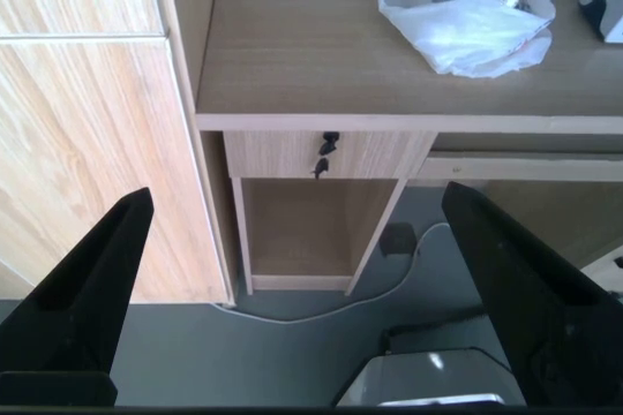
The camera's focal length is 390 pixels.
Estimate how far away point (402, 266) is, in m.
1.16
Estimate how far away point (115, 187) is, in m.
0.59
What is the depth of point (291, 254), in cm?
104.6
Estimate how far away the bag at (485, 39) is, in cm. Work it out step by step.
Actual size ≈ 18.8 cm
Endpoints: (406, 39), (552, 39)
Size in the image = 552 - 406 = 146 px
Distance = focal length · actual size / size in the image = 390 · 18.8 / 146 = 50.2 cm
